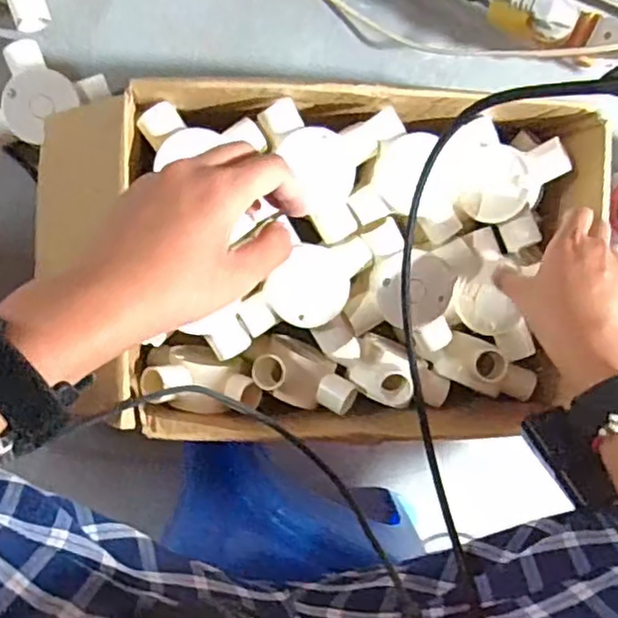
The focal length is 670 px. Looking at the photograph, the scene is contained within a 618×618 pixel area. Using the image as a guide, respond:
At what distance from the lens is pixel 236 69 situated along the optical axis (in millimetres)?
643

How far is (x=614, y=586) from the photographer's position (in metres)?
0.390

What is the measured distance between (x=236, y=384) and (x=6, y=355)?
0.326 metres

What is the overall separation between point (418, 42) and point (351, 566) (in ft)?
1.586

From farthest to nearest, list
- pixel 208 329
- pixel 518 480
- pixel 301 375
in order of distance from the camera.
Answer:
pixel 518 480, pixel 301 375, pixel 208 329

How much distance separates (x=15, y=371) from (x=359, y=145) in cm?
34.9

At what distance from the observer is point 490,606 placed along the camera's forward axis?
1.319 ft

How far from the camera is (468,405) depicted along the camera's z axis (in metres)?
0.625

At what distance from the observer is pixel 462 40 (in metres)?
0.660

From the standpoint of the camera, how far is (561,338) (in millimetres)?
453

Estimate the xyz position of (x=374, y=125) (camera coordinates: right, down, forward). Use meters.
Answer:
(0.051, -0.145, 0.530)

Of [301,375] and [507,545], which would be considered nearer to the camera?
[507,545]

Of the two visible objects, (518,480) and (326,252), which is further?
(518,480)

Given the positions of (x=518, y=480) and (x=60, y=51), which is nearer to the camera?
(x=60, y=51)

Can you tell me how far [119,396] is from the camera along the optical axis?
486 millimetres

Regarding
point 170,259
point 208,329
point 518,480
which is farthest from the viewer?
point 518,480

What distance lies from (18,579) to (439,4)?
0.599 meters

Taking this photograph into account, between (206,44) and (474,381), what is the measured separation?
40.1 centimetres

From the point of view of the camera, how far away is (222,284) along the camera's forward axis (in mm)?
310

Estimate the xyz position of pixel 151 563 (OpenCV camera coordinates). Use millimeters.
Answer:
(-91, 147, 385)

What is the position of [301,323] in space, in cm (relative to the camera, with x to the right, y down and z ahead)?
(-0.6, 1.1, 53.1)

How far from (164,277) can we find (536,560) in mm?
291

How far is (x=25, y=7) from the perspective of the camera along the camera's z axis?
56.7 cm
